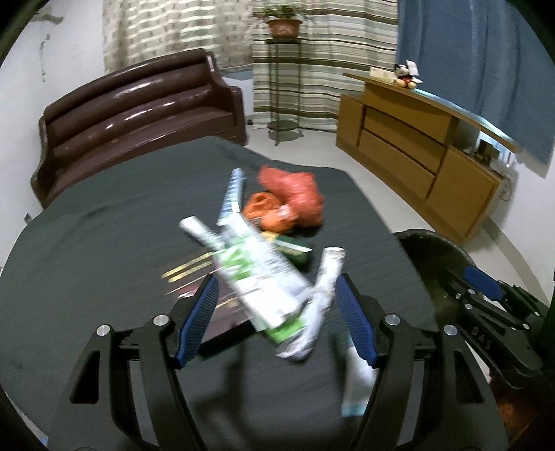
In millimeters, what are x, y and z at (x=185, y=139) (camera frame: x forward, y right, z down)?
(1443, -716, -649)

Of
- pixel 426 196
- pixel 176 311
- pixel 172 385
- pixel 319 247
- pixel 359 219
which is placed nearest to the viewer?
pixel 172 385

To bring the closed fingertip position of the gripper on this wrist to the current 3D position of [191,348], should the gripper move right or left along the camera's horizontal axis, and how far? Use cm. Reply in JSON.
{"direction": "left", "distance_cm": 3.4}

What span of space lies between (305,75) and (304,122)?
0.492 metres

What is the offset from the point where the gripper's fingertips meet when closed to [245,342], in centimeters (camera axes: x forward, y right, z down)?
(2.3, -2.7, 6.1)

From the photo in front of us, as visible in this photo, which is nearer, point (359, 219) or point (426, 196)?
point (359, 219)

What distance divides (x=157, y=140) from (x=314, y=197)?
1539 mm

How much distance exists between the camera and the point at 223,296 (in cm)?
16.3

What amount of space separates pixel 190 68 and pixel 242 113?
79.6 cm

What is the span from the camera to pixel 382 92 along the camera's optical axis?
101.8cm

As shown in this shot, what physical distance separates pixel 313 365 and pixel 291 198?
16.3 cm

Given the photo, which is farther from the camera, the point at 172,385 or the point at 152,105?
the point at 152,105

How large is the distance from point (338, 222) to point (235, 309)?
156 mm

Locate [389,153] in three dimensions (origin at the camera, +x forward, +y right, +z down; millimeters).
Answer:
(1204, 720, -461)

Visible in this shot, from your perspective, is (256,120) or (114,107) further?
(256,120)

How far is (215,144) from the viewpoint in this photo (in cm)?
47.1

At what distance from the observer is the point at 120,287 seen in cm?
18.0

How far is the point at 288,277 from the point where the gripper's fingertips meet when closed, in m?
0.051

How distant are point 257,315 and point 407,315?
136 millimetres

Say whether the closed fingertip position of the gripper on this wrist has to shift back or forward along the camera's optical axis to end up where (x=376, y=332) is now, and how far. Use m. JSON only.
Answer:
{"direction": "back", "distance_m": 0.063}

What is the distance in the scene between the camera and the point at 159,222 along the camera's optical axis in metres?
0.251

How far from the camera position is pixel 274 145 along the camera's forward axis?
1.788m

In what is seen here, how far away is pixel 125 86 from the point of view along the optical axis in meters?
1.256

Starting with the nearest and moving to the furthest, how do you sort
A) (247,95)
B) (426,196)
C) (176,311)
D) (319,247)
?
(176,311) → (319,247) → (426,196) → (247,95)

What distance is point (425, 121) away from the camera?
2.721 feet

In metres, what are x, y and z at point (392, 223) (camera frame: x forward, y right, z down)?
(1.085, 0.641, -0.006)

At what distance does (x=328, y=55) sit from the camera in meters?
1.462
